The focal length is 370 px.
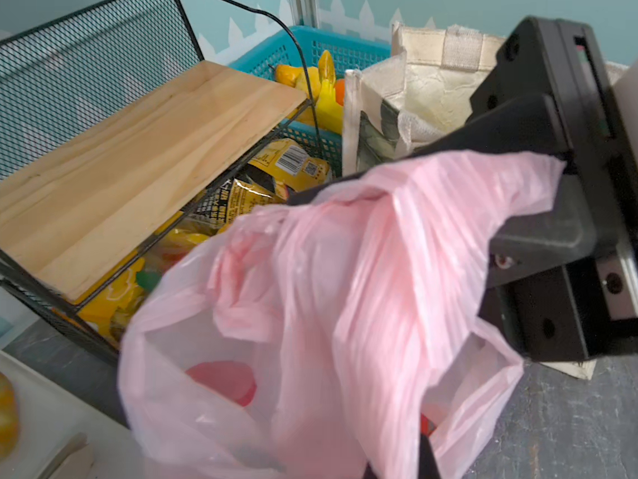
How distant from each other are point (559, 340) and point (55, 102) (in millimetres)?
543

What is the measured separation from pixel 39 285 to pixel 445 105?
36.4cm

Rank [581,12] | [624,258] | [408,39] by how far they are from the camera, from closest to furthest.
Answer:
[624,258] < [408,39] < [581,12]

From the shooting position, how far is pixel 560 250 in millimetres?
84

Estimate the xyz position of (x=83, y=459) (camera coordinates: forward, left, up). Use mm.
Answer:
(380, 198, -181)

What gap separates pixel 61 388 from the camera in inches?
16.78

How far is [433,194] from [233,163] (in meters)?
0.335

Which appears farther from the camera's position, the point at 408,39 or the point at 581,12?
the point at 581,12

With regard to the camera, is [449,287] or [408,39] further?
[408,39]

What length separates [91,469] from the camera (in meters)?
0.383

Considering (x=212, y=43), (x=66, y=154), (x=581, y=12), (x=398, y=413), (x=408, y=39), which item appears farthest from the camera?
(x=212, y=43)

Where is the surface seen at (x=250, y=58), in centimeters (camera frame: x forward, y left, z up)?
(64.7, 10.1, 27.2)

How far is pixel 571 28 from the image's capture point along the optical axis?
0.337 feet

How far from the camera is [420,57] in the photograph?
0.356 m

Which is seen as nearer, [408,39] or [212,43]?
[408,39]

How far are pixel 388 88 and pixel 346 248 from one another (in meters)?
0.258

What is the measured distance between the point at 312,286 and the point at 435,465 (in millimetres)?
44

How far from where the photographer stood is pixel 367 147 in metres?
0.319

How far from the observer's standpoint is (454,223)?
74 millimetres

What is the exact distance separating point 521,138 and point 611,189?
0.029m

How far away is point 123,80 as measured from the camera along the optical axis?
1.733 ft

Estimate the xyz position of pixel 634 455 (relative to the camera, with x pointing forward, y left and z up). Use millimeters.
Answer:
(301, -303, -196)

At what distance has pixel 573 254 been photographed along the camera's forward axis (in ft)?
0.281
